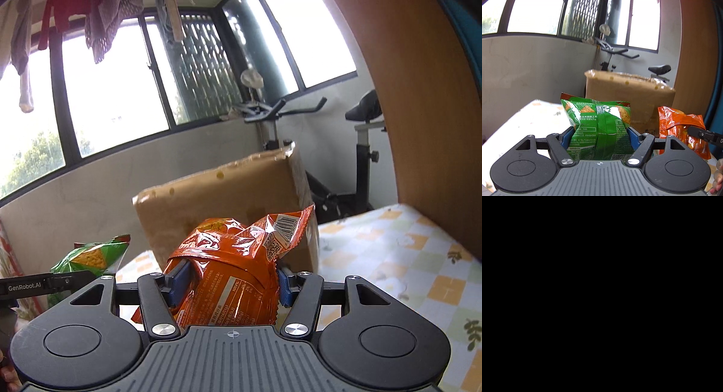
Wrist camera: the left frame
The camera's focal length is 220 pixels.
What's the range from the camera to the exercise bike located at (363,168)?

35.2 inches

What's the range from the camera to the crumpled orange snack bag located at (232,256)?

4.9 inches

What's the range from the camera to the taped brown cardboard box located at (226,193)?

12.4 inches

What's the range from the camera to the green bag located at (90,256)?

8.8 inches

